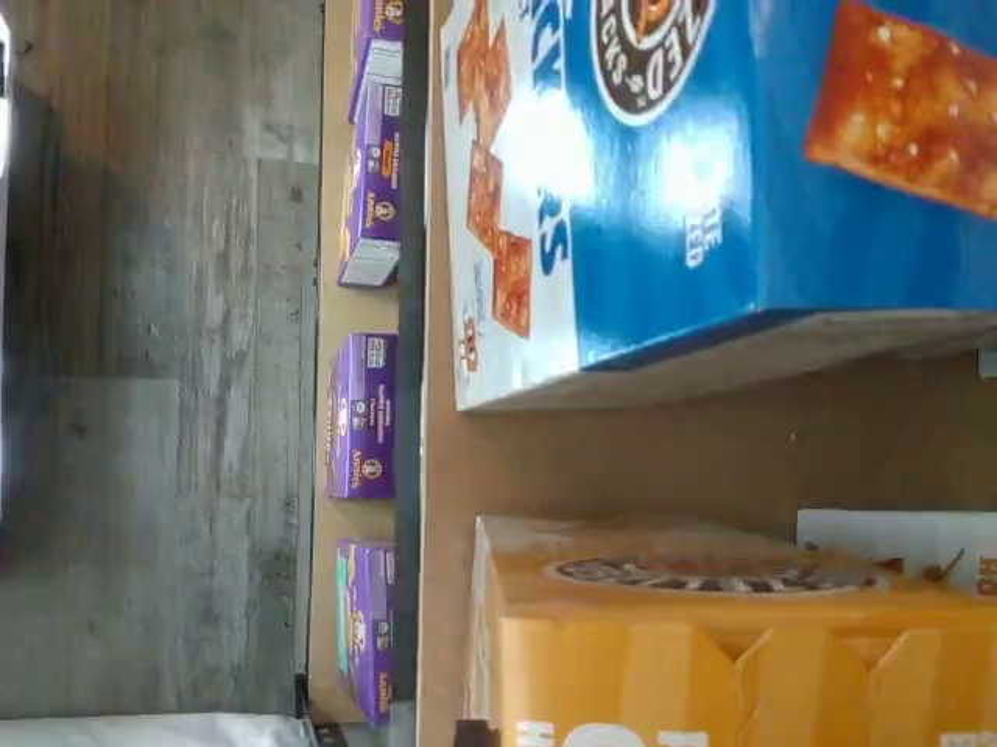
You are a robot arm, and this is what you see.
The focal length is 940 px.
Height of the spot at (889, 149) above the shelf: 217 millimetres.
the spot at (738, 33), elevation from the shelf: 208 millimetres.
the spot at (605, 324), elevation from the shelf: 151 millimetres.
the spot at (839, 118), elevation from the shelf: 216 millimetres.
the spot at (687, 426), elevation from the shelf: 0 millimetres.
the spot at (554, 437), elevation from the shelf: 0 millimetres.
